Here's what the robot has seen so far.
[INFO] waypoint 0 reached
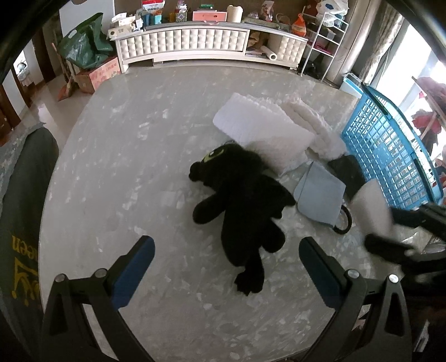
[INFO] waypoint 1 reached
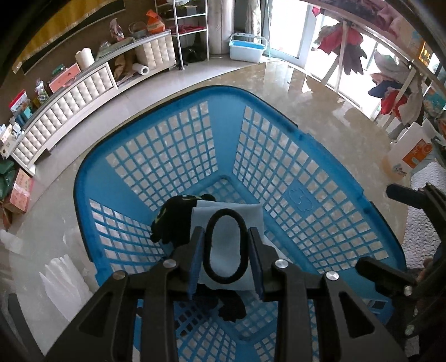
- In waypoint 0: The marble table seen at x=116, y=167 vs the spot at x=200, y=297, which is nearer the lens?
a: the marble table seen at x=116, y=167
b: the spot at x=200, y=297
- b
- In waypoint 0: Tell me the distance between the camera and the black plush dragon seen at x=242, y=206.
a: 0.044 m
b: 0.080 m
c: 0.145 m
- c
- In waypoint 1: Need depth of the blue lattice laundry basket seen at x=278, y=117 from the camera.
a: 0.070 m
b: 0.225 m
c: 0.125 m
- c
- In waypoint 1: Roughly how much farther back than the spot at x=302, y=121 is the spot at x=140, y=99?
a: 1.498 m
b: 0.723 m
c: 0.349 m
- b
